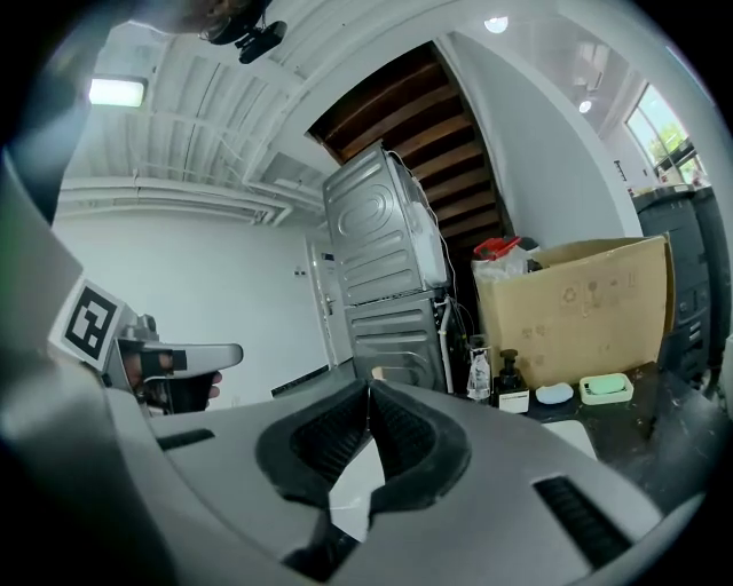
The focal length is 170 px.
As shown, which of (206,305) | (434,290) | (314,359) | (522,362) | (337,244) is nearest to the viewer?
(522,362)

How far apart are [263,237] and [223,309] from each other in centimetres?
107.8

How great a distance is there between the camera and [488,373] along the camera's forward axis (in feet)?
0.994

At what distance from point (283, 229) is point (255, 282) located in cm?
91.5

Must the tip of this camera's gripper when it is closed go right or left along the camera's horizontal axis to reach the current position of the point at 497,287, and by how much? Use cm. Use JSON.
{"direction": "right", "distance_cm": 29.2}

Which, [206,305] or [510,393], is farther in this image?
[206,305]

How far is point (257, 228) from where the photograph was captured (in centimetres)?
201.6

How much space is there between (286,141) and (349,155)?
589 millimetres

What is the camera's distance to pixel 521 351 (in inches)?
12.34

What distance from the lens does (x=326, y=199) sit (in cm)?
99.3

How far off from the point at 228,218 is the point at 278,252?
0.803 meters

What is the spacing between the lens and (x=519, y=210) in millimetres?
1287

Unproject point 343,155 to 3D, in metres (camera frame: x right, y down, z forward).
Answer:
(-0.253, -1.366, 1.434)

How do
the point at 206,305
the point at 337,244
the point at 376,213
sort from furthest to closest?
1. the point at 206,305
2. the point at 337,244
3. the point at 376,213

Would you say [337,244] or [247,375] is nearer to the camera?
[337,244]

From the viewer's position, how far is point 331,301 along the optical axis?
269.8cm

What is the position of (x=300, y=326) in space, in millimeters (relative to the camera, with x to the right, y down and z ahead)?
(-930, 455, 2258)

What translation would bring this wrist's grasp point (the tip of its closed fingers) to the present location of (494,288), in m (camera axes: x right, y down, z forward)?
(0.287, -0.063, 0.233)

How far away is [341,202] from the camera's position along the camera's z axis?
3.039ft

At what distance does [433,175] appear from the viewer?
143.6 centimetres

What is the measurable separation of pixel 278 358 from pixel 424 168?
8.703ft

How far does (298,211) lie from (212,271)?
1.619 m

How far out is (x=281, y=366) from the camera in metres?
1.919

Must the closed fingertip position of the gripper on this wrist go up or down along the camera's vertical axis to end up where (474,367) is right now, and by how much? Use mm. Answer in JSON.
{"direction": "down", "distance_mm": 111}

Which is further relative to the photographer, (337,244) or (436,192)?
(436,192)

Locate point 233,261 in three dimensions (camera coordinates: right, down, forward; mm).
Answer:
(-1599, -379, 1726)

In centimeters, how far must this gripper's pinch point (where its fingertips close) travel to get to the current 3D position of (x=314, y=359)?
248.0
